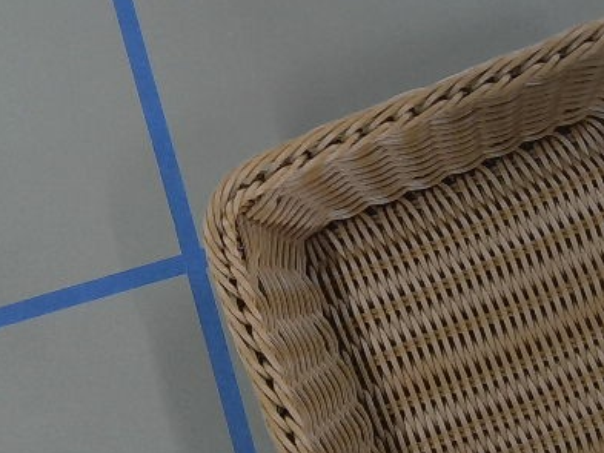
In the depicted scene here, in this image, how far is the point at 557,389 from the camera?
336 millimetres

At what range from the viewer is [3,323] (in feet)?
1.220

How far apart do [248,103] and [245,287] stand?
0.119 m

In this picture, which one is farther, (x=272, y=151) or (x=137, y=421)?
(x=137, y=421)

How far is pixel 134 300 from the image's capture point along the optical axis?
369 mm

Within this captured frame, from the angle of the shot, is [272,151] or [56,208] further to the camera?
[56,208]

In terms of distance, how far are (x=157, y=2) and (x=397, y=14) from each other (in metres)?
0.128

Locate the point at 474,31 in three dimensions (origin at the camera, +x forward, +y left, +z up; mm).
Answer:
(371, -91, 103)

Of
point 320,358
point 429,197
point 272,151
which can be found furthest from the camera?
point 429,197

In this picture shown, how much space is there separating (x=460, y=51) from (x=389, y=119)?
9.5 centimetres

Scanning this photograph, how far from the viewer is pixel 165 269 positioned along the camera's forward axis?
369mm

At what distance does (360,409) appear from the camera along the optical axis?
0.341 m

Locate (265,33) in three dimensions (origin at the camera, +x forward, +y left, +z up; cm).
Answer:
(37.8, 1.9, 10.3)

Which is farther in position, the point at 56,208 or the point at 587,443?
the point at 56,208

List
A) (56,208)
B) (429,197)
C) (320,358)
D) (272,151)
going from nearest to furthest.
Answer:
(272,151)
(320,358)
(429,197)
(56,208)

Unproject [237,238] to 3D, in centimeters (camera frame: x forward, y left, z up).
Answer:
(30.4, 2.7, -0.5)

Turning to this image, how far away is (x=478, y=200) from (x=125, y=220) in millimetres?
180

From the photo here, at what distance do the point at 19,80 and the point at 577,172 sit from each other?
11.49 inches

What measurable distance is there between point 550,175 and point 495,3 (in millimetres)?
99

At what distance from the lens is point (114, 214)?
37.4cm

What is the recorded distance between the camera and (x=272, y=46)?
1.238 feet

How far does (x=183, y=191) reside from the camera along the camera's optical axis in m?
0.373

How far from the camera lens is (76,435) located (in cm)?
36.4
